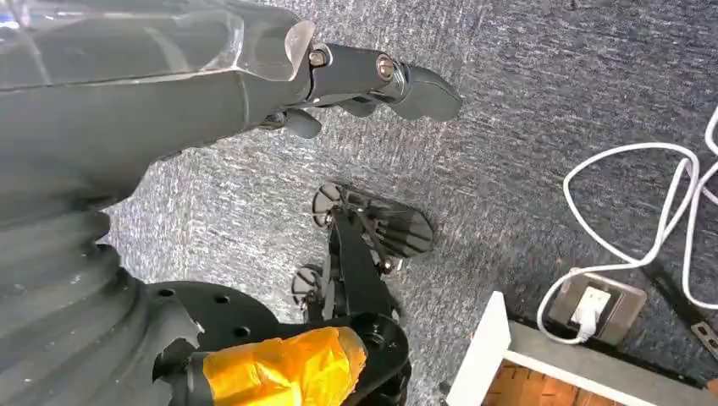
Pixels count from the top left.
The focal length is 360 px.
**Point to the grey carpet floor, then give the depth in millimetres.**
<541, 101>, 548 mm

**At what distance from the camera does the point at <483, 115> appear in millimetres?**
579

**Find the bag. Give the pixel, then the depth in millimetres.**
no bag in view

